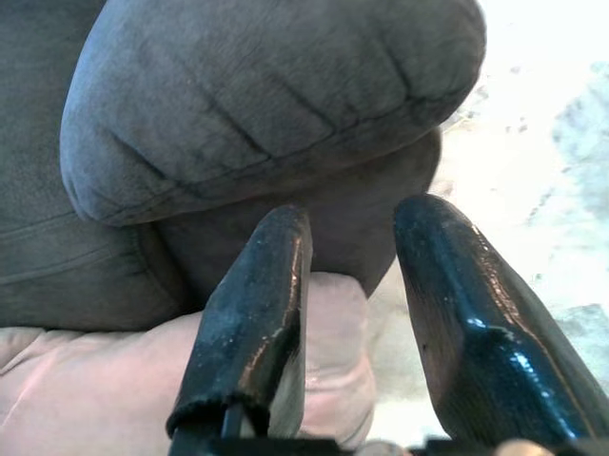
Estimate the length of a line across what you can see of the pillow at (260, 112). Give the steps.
Actual size: about 21.9 cm
Edges: (64, 112), (451, 112)
Apparent size = 451 - 64 = 387 px
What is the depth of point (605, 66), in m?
1.046
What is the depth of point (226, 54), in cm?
17.5
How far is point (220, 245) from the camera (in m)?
0.330
